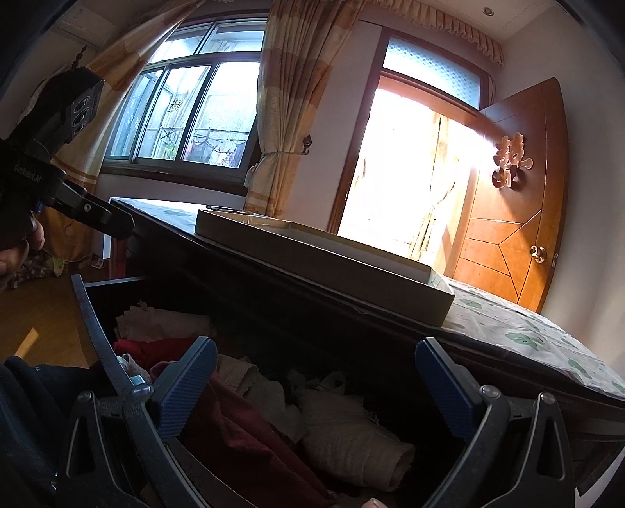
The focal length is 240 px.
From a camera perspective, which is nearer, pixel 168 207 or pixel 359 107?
pixel 168 207

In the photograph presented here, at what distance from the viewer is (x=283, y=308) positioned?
0.198 metres

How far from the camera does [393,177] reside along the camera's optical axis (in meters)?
2.741

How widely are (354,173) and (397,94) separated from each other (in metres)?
0.751

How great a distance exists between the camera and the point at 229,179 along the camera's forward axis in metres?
1.303

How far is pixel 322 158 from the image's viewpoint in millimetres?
1248

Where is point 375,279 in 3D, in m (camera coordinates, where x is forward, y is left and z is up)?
(0.180, -0.046, -0.008)

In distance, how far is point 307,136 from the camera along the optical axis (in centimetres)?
121.1

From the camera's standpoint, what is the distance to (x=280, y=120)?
1.125m

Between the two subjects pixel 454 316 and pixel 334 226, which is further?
pixel 334 226

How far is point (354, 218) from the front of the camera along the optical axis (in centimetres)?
287.1

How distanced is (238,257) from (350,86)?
1.446 meters

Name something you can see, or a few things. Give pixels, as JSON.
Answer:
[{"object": "cream roll", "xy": [352, 442]}]

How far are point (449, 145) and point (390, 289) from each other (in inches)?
132.31

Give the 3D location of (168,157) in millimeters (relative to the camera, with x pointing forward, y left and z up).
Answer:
(1367, 1068, 805)

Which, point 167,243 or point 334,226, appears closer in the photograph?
point 167,243

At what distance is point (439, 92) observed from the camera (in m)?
1.100

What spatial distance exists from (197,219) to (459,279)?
1306 mm
